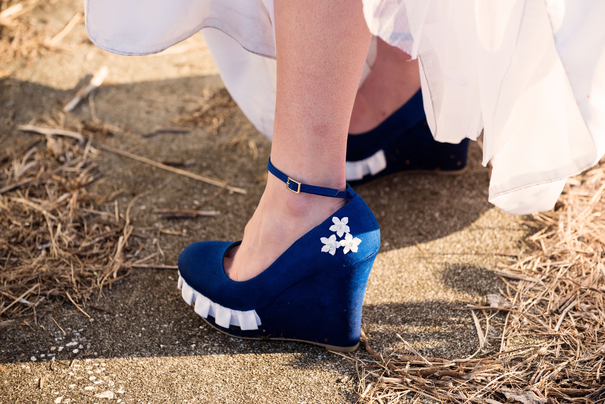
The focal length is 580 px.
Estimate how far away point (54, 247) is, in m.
0.760
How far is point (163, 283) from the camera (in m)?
0.738
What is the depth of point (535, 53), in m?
0.573
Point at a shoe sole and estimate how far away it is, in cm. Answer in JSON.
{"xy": [266, 338], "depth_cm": 66.9}
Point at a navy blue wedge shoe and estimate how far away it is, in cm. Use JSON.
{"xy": [291, 281], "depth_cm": 62.5}
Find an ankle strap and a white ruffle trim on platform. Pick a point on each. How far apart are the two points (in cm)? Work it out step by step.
Ankle strap: pixel (308, 188), depth ≈ 59.1 cm
White ruffle trim on platform: pixel (218, 309), depth ≈ 66.1 cm
Gap across the image ≈ 17.0 cm
Depth gap = 66.1 − 59.1 = 7.0 cm
Straight-line distance = √(gap across the image² + depth gap²) = √(17.0² + 7.0²) = 18.4 cm
